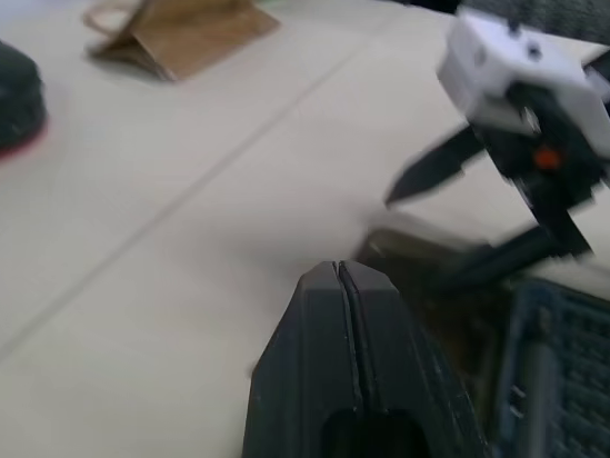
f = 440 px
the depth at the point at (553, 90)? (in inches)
about 6.4in
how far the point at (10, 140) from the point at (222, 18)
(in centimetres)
about 28.0cm
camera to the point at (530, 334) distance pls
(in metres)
about 0.211m
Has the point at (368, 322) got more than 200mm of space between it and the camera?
no
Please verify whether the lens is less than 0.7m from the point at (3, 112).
yes
